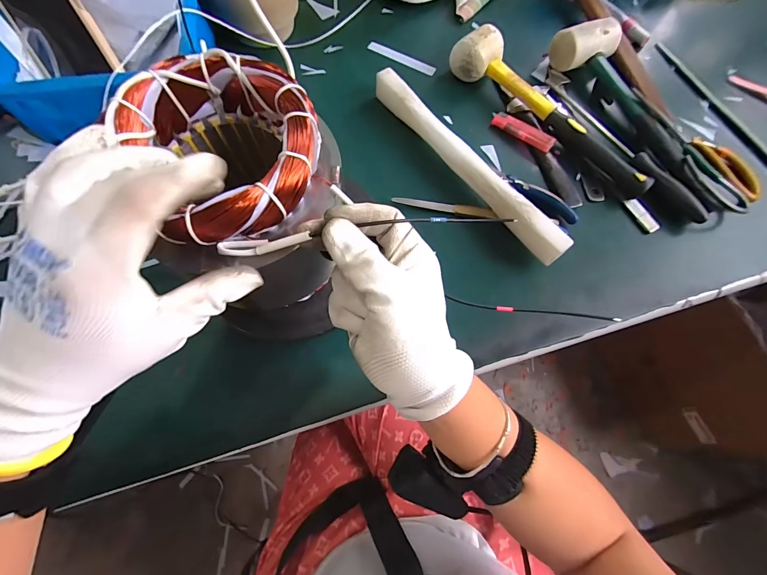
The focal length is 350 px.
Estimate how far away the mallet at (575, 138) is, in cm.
42.1
